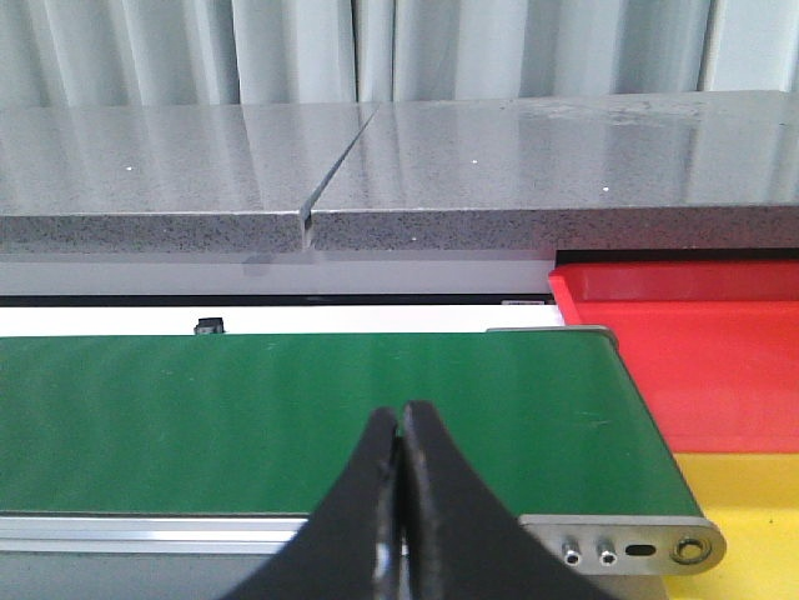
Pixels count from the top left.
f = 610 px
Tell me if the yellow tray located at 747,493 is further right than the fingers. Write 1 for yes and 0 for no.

1

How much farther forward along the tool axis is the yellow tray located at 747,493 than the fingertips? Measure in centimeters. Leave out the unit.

17.6

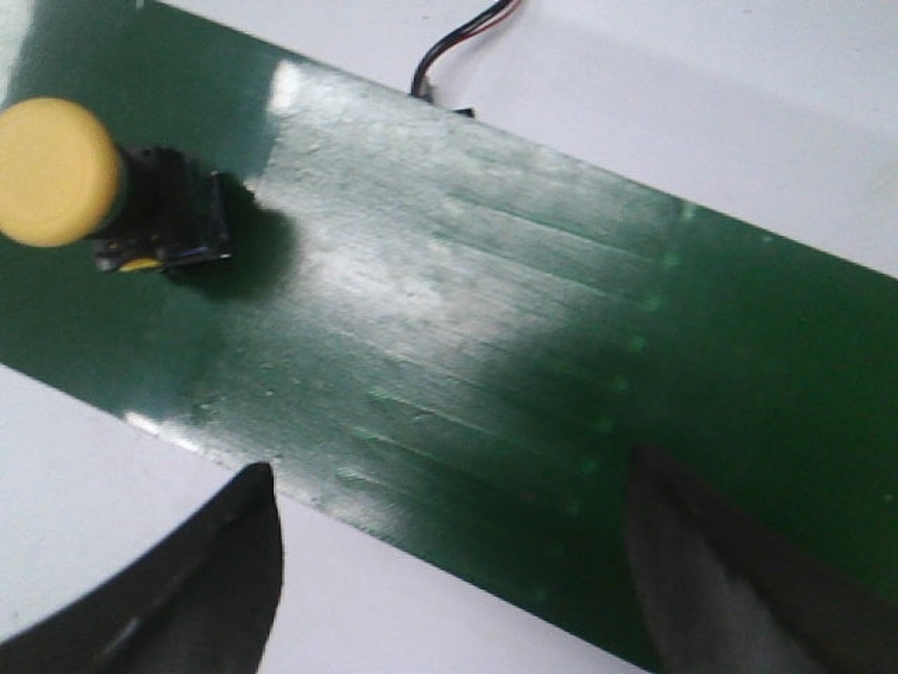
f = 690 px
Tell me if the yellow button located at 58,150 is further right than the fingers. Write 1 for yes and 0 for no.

0

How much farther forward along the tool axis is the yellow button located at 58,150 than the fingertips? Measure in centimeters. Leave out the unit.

8.1

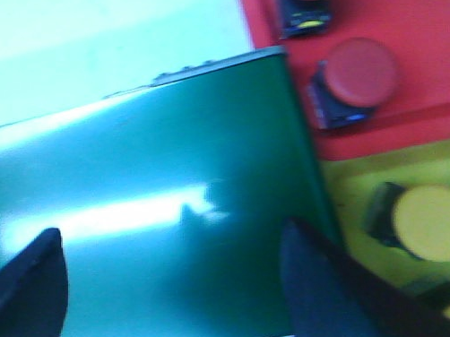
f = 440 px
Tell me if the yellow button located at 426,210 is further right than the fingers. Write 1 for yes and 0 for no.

1

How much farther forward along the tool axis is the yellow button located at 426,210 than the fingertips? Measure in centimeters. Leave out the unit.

9.7

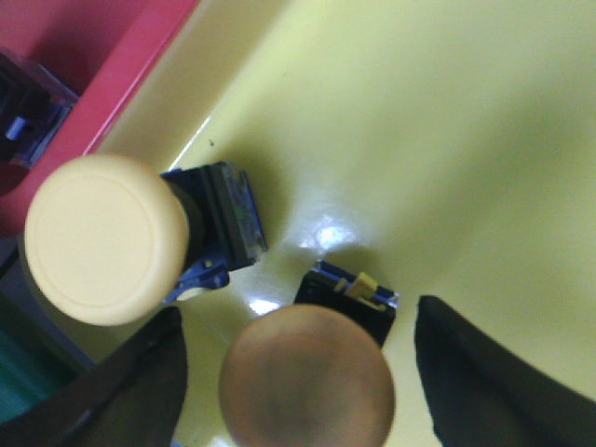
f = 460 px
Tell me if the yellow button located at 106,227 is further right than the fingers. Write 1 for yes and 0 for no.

0

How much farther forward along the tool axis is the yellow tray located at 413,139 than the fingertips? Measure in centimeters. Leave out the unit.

6.6

